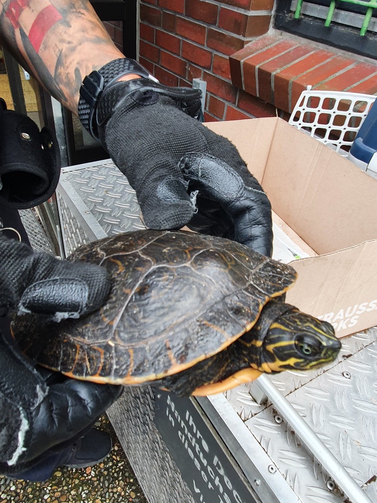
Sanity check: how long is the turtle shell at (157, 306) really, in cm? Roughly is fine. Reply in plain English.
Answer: In the real world, the longest dimension of the turtle shell at (157, 306) is about 21 cm.
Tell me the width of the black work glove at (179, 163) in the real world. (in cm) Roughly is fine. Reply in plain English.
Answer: To fit around the black work glove at (179, 163), the fingers should spread 9 cm.
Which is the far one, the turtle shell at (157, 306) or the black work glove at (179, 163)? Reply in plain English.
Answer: For the turtle shell at (157, 306) versus the black work glove at (179, 163), the deeper object is the black work glove.
